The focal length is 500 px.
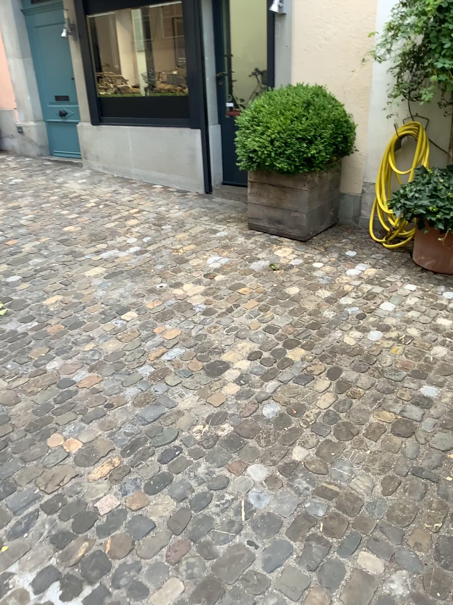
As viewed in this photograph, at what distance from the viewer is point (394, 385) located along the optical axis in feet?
7.86

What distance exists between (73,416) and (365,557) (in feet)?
4.34

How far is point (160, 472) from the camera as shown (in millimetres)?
1933

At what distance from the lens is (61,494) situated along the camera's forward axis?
1841mm

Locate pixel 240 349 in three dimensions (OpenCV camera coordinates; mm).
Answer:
(82, 290, 2703)

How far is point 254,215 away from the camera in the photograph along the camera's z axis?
4379 mm

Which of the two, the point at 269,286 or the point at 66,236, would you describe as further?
the point at 66,236

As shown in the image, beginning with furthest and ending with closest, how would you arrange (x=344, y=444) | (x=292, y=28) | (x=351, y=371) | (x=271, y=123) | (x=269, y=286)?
(x=292, y=28) → (x=271, y=123) → (x=269, y=286) → (x=351, y=371) → (x=344, y=444)

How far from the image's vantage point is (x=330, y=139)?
3.73 metres

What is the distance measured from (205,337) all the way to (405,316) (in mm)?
1210

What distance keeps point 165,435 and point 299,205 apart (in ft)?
7.97

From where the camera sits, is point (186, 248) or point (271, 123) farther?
point (186, 248)

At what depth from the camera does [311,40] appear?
4195 mm

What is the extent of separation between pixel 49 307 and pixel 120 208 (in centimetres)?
205

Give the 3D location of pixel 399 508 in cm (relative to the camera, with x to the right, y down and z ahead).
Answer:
(61, 74, 175)

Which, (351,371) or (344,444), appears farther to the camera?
(351,371)

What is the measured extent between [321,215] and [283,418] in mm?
2377

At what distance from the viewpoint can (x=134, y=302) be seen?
3203mm

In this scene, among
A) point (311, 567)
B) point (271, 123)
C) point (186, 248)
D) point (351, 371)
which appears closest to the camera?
point (311, 567)

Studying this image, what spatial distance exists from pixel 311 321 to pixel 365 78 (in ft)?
7.33

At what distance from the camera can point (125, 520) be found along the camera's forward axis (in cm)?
174

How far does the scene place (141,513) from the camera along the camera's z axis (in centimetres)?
177

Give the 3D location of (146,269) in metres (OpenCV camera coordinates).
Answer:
(-0.58, -0.19, 3.67)
